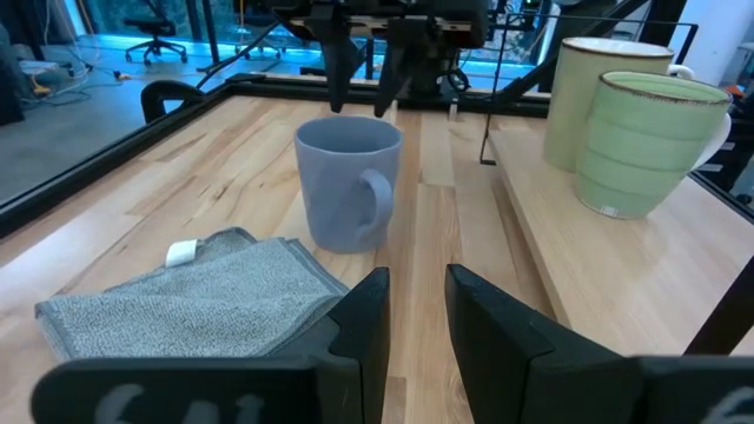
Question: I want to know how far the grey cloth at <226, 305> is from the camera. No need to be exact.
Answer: approximately 24 cm

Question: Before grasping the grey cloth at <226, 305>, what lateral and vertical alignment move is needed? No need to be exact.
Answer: 11 cm to the left / 8 cm down

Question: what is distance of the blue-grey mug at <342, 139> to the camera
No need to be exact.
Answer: approximately 35 cm

